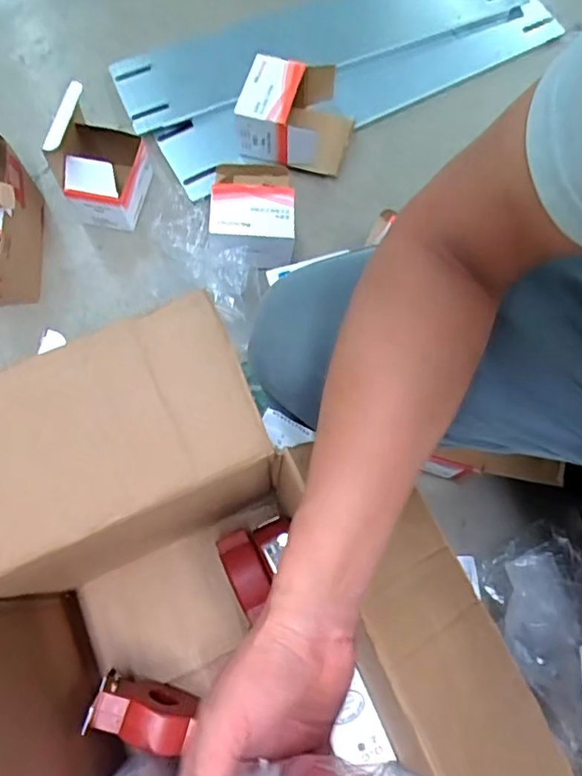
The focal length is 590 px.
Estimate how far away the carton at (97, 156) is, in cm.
77.5
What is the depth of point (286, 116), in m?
0.775
